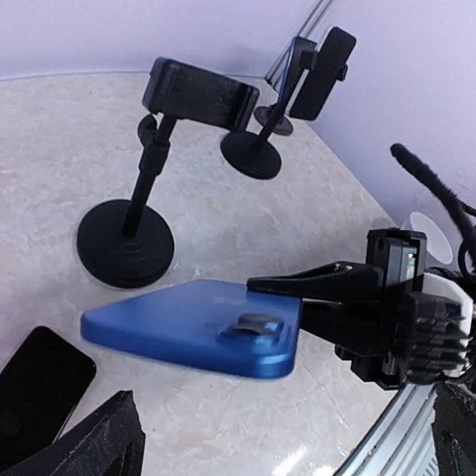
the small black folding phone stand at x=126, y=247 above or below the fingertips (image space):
Above.
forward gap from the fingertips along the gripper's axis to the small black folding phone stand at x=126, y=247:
242 mm.
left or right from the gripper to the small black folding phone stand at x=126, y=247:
Left.
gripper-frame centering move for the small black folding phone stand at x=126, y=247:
Left 163 mm, down 72 mm.
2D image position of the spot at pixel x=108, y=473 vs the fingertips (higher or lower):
Lower.
